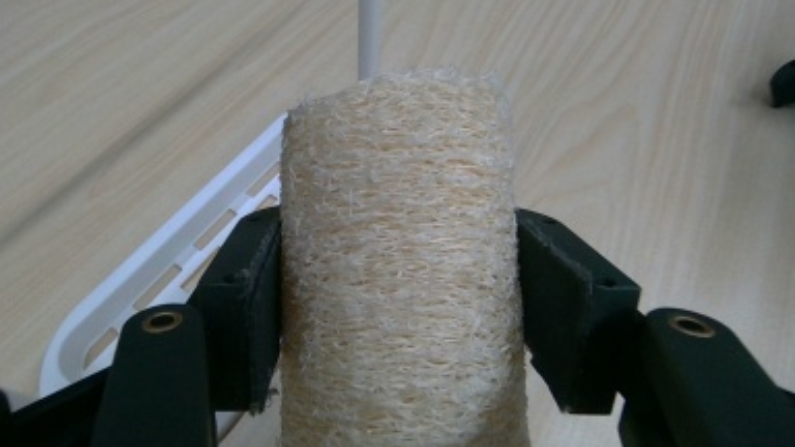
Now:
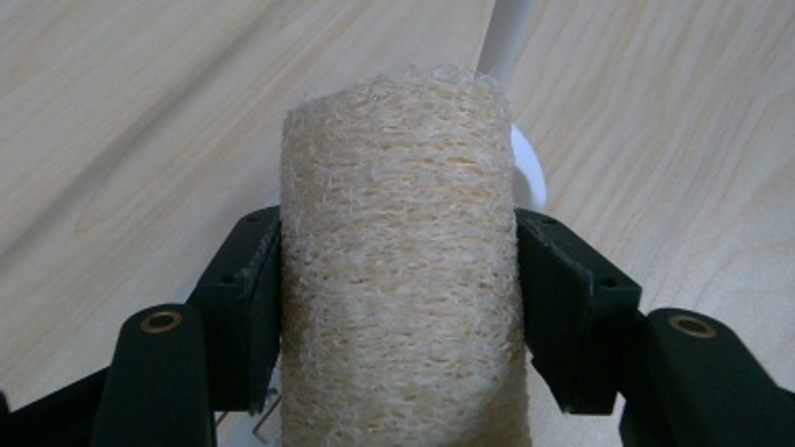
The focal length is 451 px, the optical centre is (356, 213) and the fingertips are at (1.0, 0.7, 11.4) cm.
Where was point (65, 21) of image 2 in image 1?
[87, 60]
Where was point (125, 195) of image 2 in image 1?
[129, 172]
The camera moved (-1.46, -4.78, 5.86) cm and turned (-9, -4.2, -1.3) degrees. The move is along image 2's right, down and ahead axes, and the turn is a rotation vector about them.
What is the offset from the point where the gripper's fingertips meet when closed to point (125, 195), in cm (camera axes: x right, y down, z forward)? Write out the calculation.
In image 1: (129, 172)
Lens distortion: small
Without the rotation = (129, 172) rotated by (9, 4.2, 1.3) degrees = (165, 97)
Parallax in y = 97 - 195 = -98 px
Pixels from centre = 97 - 213 = -116 px
Depth = (focal length * move down - pixels from centre * move ahead) / parallax = (451 * (-4.78) - (-116) * 5.86) / (-98) = (-2155.78 - (-679.76)) / (-98) = -1476.02 / (-98) = 15.1 cm
Right of the camera = (x - centre x) * depth / focal length = (125 - 356) * 15.1 / 451 = -7.7 cm
Down from the camera = (y - centre y) * depth / focal length = (195 - 213) * 15.1 / 451 = -0.6 cm
Offset = (right, down, depth) - fingertips = (-7.7, -0.6, 15.1) - (1.0, 0.7, 11.4) = (-8.7, -1.3, 3.7) cm
If I closed now, would that point be between the fingertips? no
